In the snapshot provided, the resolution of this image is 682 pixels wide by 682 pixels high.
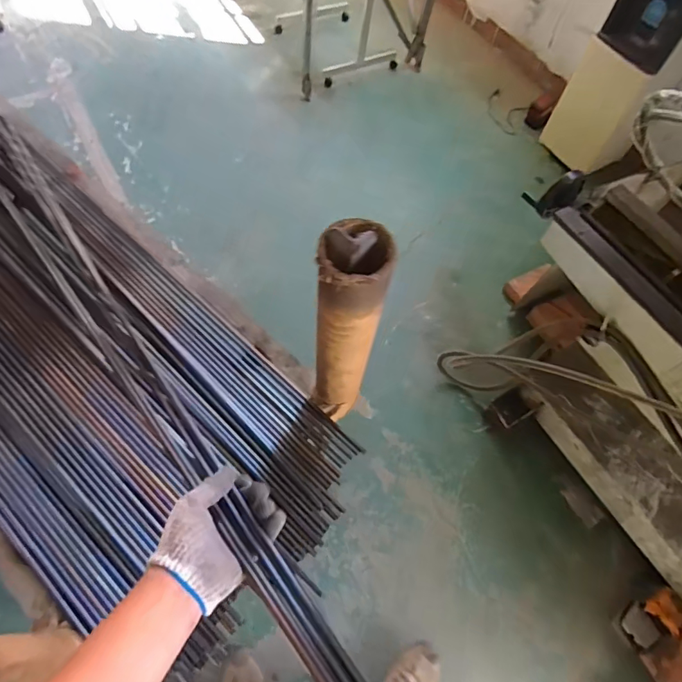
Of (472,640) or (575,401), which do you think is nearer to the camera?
(472,640)

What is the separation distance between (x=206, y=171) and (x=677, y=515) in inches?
84.78

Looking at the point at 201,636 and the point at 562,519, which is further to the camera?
the point at 562,519

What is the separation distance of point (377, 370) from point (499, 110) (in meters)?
1.730

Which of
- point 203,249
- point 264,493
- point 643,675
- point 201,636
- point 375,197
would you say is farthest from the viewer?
point 375,197

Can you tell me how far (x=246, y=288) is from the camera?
5.736 feet

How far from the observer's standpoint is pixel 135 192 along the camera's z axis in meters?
1.922

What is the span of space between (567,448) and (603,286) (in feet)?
1.720

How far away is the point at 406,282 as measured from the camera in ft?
6.846

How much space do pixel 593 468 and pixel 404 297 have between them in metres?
1.050

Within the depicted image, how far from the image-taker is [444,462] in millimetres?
1441

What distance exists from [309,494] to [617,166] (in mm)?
2339

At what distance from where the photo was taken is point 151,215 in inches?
73.24

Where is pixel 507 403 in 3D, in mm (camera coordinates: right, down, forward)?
(554, 209, 1526)

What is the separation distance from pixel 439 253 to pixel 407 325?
54.7 cm

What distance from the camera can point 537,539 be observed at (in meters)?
1.376

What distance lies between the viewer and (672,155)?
5.076 ft

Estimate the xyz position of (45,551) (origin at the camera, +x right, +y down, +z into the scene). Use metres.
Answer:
(-0.489, 0.348, 0.757)

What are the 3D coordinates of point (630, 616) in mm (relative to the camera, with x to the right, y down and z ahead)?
(801, 762, 1265)

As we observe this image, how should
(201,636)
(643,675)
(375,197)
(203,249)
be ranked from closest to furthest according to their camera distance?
1. (201,636)
2. (643,675)
3. (203,249)
4. (375,197)

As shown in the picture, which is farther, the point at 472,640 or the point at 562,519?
the point at 562,519

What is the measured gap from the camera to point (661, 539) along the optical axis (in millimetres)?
1260

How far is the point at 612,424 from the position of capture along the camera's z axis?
4.308ft
